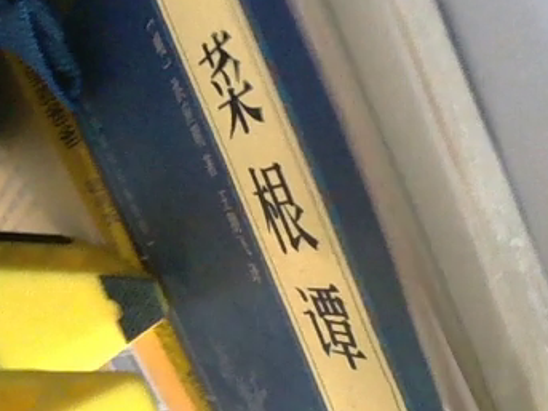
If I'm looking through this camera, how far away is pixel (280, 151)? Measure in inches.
4
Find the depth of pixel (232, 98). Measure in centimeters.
12
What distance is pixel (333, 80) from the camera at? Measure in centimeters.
10
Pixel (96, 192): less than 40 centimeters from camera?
yes
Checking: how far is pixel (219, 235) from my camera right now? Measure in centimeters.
14
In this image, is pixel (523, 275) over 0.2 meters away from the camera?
no
